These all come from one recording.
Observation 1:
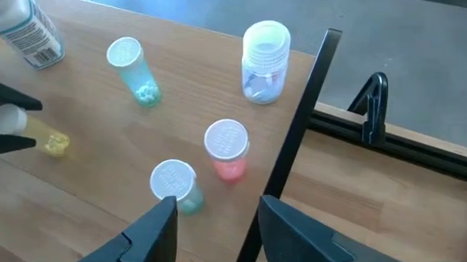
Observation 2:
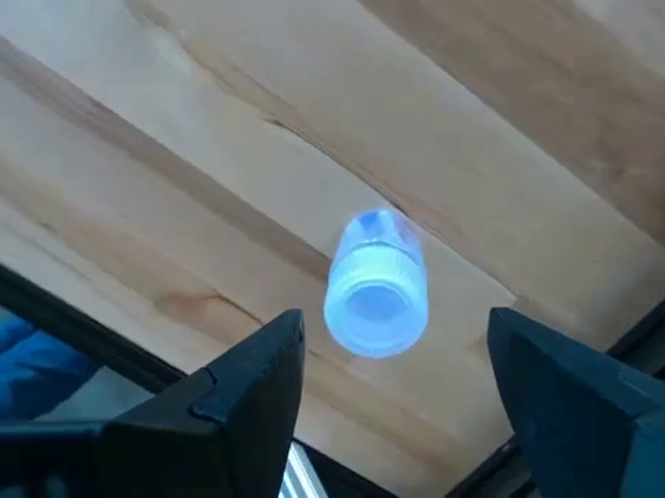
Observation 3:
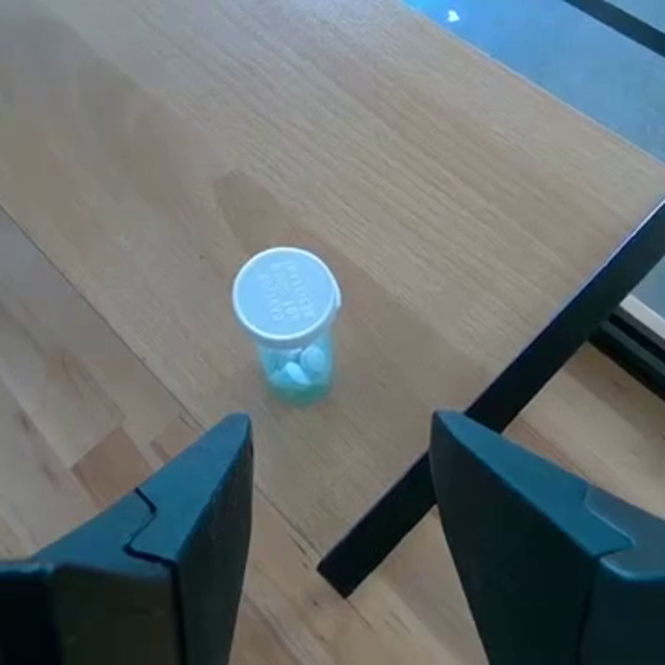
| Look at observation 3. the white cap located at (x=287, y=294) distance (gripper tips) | 5.3 cm |
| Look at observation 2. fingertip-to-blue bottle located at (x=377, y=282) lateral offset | 0.5 cm to the left |
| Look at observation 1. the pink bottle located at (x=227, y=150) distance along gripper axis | 6.8 cm |
